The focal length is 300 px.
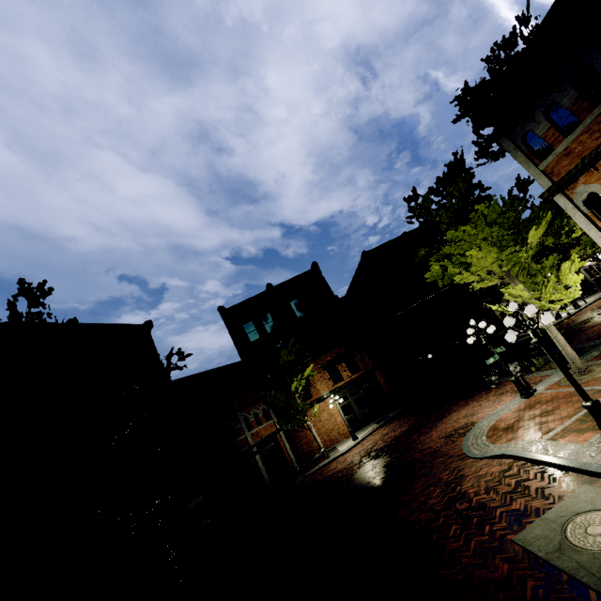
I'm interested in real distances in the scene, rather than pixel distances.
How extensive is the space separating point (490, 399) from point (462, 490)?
8217 mm

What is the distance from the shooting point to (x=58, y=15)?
78.8 m

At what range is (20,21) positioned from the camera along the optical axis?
73.2m

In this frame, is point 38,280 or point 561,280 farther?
point 38,280

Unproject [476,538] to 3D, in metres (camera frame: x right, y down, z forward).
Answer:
(3.80, 5.14, 6.48)

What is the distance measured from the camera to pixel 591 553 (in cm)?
480

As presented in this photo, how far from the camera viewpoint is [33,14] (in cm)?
7475

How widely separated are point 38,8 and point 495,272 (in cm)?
12047

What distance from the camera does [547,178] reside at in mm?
10039

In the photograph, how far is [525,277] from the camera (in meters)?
13.1

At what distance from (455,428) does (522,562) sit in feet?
30.1

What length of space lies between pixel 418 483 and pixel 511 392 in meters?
7.34

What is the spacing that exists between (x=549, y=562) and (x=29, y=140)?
374 ft

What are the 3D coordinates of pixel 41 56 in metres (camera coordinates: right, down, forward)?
(-67.05, -63.15, 77.88)

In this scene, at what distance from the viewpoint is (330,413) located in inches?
1015

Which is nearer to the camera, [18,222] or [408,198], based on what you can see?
[408,198]

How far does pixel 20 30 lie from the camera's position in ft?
241

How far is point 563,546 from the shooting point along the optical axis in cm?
518

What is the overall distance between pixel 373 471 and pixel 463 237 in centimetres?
1145

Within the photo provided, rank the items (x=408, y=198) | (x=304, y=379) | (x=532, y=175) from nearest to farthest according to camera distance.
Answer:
(x=532, y=175)
(x=408, y=198)
(x=304, y=379)

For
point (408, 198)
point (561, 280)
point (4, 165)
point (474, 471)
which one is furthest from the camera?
point (4, 165)

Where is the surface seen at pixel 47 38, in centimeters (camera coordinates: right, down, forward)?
(-6574, -6794, 7806)

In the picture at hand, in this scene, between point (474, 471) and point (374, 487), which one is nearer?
point (474, 471)
